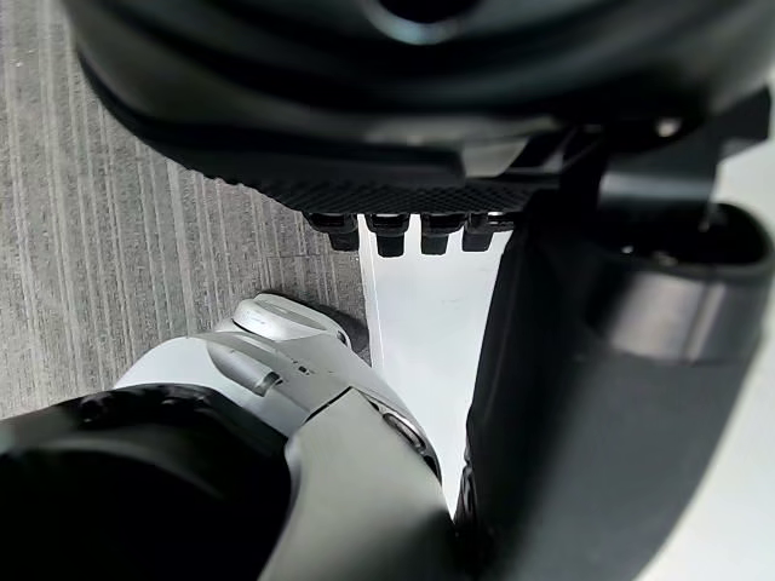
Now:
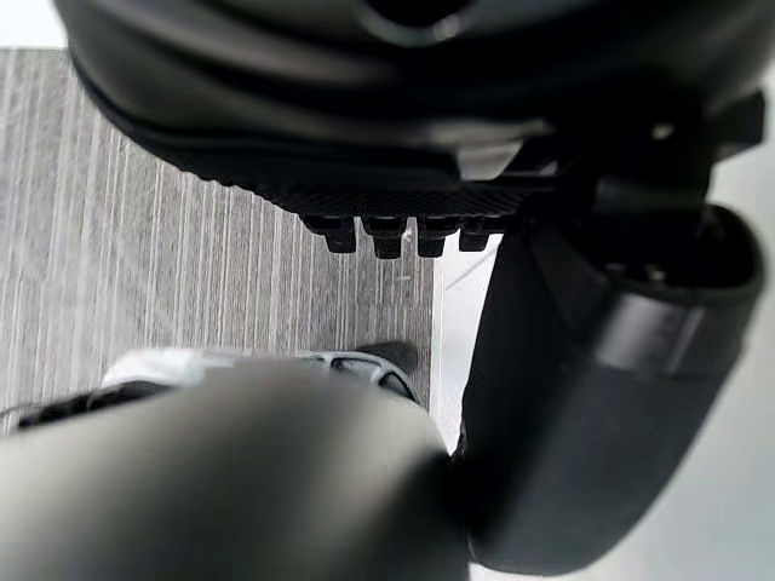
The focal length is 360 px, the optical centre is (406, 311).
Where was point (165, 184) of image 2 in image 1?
[23, 141]
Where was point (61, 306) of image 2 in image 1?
out of view
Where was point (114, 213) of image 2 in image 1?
out of view
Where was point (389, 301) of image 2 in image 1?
[313, 253]
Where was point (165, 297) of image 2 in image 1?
[45, 274]
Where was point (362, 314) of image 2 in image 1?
[287, 268]
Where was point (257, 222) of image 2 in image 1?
[148, 178]
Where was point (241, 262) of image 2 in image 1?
[136, 224]
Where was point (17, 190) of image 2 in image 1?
out of view
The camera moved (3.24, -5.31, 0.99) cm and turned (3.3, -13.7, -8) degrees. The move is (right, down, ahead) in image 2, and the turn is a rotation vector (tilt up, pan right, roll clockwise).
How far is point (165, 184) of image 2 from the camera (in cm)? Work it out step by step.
Same point in image 1: (23, 141)
Lens distortion: too large to triangulate
Depth by eye ≈ 55.8 cm
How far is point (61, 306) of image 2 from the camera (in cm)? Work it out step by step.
Same point in image 1: out of view, so can't triangulate
Depth by eye ≈ 53.3 cm
